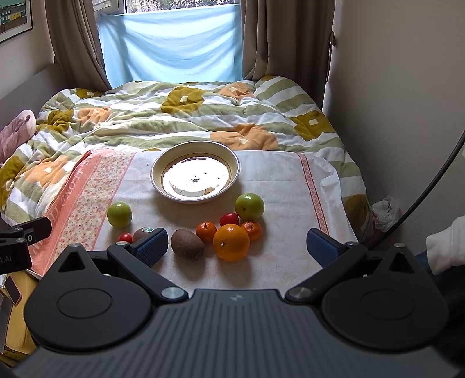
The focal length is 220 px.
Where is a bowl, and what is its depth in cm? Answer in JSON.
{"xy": [192, 172], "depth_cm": 50.1}
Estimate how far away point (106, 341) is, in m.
0.032
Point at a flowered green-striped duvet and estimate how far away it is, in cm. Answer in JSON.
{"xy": [268, 113], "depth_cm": 100.7}
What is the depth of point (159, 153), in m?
0.570
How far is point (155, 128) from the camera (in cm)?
97.9
